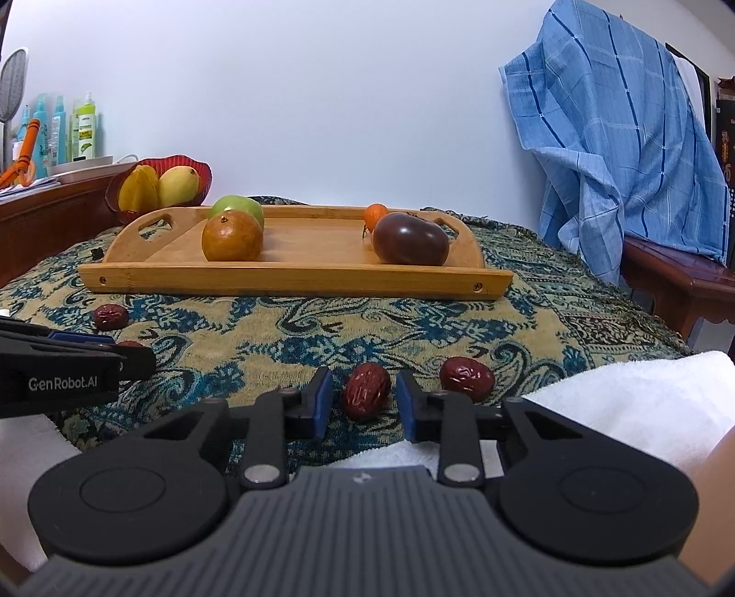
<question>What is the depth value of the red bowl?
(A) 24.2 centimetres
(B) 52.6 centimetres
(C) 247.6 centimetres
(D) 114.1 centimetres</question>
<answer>(B)</answer>
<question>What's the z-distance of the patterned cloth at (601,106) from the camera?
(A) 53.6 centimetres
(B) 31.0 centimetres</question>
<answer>(A)</answer>
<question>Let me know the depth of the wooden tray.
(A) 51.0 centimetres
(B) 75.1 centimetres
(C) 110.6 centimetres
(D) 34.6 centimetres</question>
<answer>(D)</answer>
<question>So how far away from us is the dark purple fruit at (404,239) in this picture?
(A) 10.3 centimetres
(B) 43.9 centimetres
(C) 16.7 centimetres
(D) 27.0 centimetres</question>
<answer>(D)</answer>
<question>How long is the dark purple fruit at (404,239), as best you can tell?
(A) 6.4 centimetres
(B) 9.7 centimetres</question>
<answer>(A)</answer>
